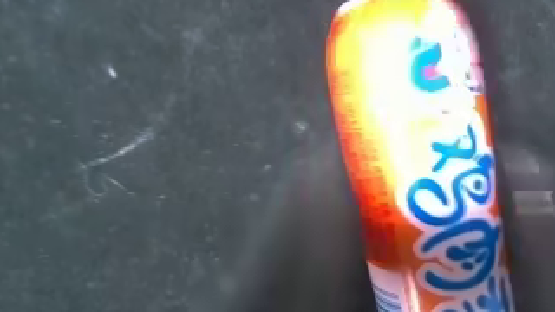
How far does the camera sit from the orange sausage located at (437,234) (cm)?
10.3 cm.
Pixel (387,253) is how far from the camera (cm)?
10.8 cm.
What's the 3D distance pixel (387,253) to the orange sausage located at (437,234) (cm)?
1.1 cm.
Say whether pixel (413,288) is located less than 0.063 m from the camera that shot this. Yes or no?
No.
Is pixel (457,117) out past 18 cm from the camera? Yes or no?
No.
